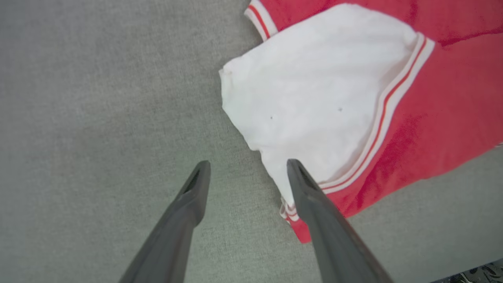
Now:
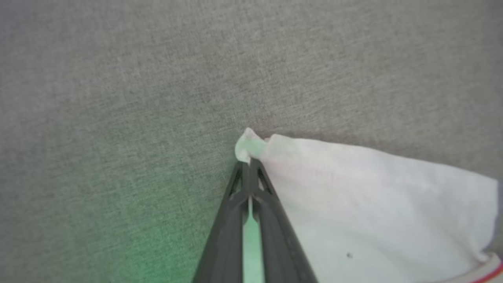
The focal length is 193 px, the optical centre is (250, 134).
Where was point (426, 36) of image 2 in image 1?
out of view
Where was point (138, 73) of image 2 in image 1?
out of view
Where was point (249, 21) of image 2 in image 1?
out of view
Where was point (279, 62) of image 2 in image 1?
out of view
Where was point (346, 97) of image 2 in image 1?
out of view
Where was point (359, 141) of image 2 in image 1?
out of view
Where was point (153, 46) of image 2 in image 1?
out of view
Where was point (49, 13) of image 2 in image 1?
out of view
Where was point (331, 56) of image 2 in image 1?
out of view
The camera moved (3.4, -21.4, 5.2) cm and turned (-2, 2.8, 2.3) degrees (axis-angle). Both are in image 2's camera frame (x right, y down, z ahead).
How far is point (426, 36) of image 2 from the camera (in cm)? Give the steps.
In image 1: out of view, so can't triangulate
Estimated depth ~ 10.6 cm
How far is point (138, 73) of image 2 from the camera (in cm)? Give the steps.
In image 1: out of view, so can't triangulate
Estimated depth ~ 9.8 cm
